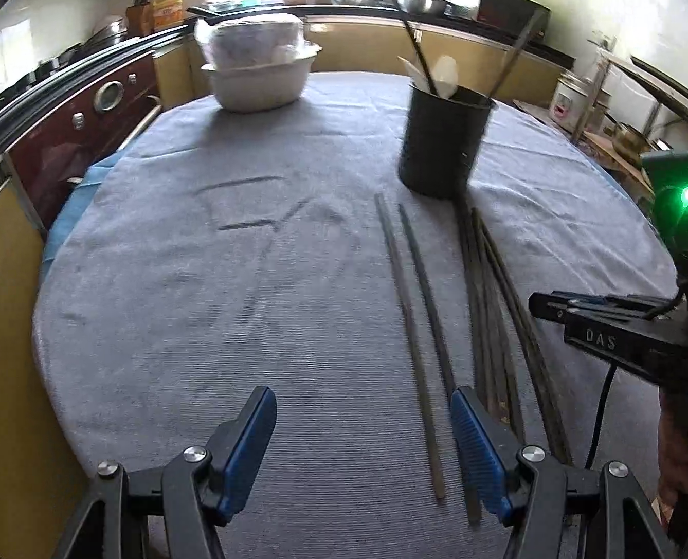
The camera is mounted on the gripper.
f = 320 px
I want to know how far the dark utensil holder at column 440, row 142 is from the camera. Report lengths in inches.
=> Depth: 9.7 inches.
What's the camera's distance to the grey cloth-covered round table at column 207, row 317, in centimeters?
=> Around 19.3 centimeters.
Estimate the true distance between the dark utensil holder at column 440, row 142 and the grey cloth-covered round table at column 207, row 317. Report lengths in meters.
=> They're about 0.230 meters apart.
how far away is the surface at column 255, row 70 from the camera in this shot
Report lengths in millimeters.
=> Approximately 359 millimeters.
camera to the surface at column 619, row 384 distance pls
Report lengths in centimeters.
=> 16.5 centimeters or so.
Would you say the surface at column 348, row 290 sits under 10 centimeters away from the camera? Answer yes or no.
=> no
